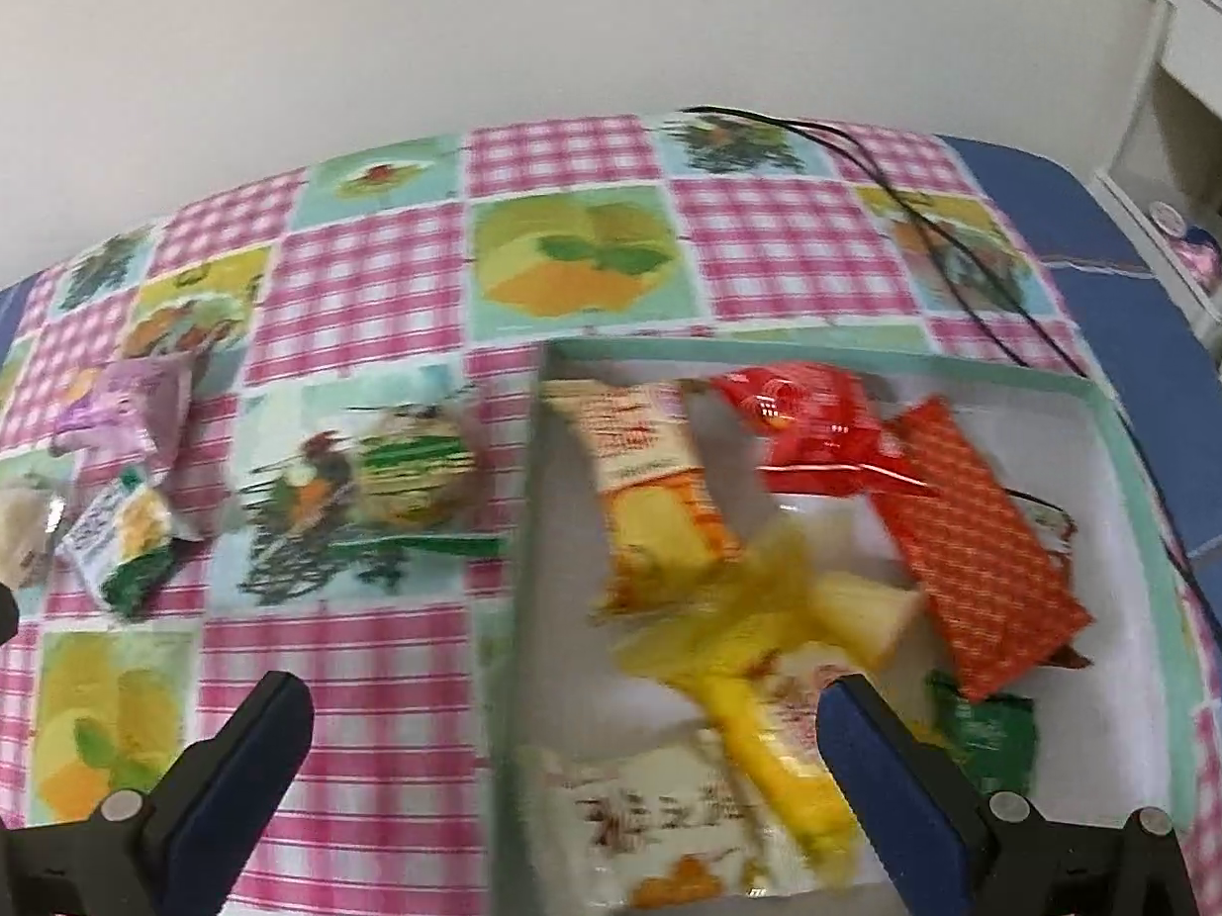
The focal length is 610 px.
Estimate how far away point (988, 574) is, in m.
0.18
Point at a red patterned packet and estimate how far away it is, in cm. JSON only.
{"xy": [1001, 601], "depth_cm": 17.4}
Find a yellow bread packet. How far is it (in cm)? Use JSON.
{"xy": [672, 539], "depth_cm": 19.2}
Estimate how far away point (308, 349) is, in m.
0.29
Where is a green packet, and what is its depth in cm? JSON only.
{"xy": [990, 735], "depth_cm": 15.9}
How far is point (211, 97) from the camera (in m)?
0.33
